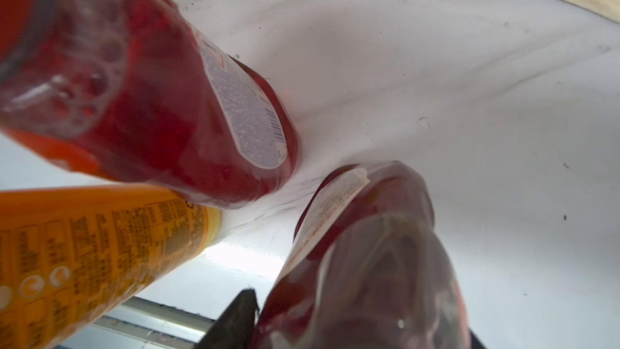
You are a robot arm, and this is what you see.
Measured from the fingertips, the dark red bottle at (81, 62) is 92 mm away.
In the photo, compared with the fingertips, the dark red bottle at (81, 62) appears higher.
